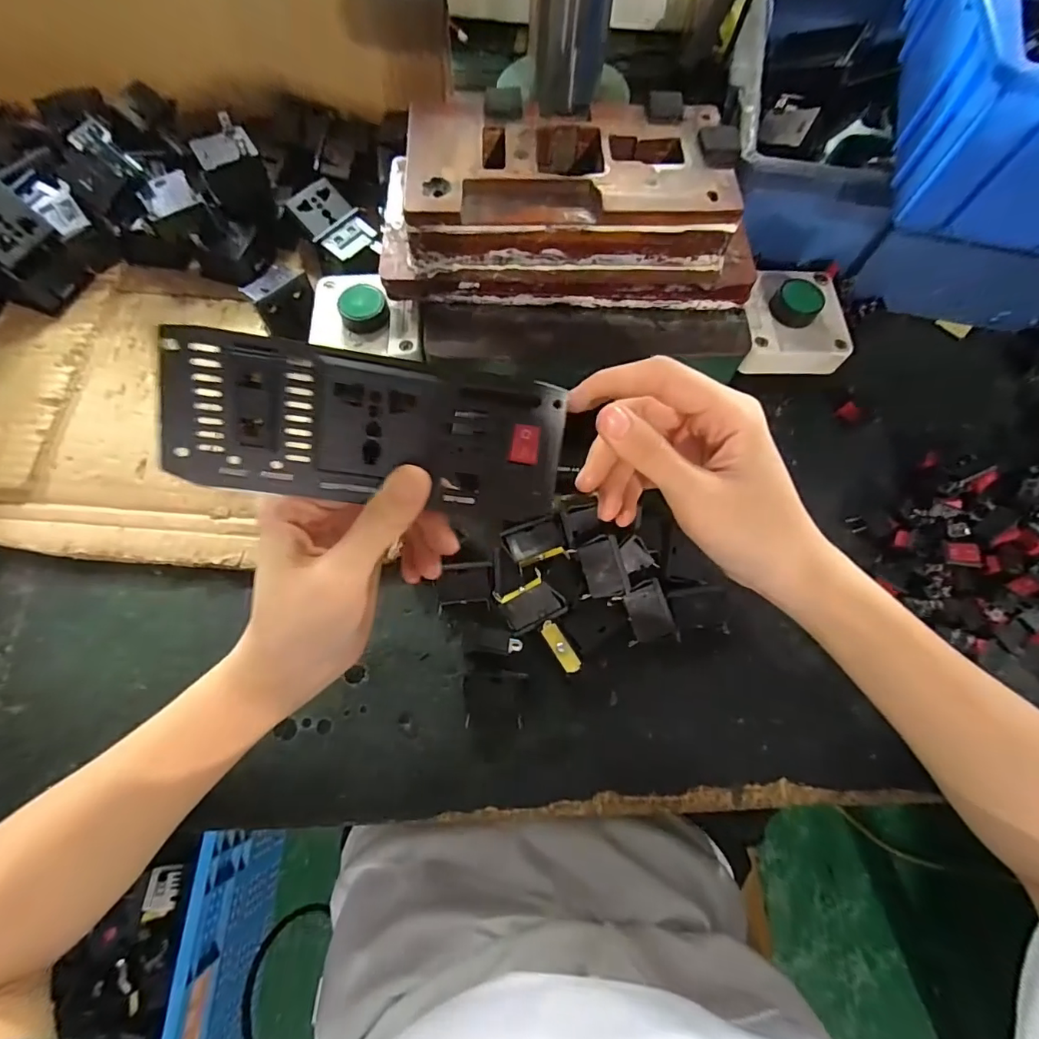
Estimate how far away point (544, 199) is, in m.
0.271
